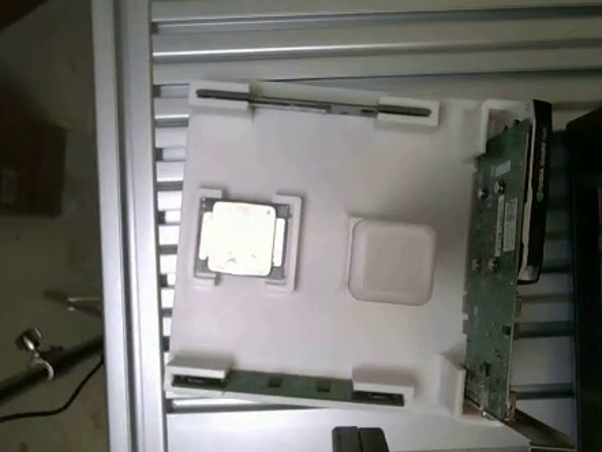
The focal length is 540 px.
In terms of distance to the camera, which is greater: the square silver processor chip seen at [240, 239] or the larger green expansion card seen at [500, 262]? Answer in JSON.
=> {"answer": "square silver processor chip"}
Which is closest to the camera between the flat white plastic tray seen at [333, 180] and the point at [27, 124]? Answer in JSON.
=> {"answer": "flat white plastic tray seen at [333, 180]"}
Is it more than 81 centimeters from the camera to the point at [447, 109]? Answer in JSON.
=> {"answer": false}
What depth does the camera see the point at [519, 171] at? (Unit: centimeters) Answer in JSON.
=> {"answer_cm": 26}
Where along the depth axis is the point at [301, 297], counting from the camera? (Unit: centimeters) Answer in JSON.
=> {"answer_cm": 33}
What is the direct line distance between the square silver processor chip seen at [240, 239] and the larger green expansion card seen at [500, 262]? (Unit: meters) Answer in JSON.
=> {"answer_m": 0.15}
